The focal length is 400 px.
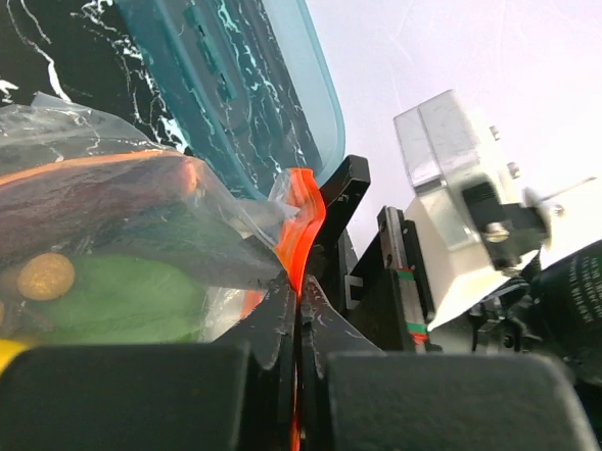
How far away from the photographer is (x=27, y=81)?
11.45 inches

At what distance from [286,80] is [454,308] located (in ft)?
1.660

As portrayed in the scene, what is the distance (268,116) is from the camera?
537 millimetres

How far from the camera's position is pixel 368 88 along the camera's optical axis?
2.047ft

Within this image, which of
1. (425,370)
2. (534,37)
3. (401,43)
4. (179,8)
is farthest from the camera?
(401,43)

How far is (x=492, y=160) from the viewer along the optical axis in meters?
0.115

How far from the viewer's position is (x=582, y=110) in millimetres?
522

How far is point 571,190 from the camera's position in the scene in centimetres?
10.8

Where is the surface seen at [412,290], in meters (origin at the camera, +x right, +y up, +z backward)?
(0.044, -0.026, -0.156)

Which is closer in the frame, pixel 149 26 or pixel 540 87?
pixel 149 26

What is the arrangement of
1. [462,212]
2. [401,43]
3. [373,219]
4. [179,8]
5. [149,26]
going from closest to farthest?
[462,212] < [149,26] < [179,8] < [401,43] < [373,219]

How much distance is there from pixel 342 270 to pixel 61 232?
166 millimetres

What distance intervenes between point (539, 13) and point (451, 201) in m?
0.516

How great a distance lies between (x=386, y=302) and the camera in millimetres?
155

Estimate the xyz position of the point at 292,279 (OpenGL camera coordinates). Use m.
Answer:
(-0.003, -0.017, -0.129)

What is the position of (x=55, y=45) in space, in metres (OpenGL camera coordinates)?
(-0.192, 0.141, -0.312)

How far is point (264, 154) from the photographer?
1.700ft

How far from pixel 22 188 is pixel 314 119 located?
43.5 centimetres

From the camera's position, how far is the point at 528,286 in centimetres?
18.6

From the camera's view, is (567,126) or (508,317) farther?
(567,126)

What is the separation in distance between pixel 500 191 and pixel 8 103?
0.319 m

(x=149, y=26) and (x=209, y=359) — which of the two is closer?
(x=209, y=359)

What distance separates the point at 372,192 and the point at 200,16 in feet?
1.312
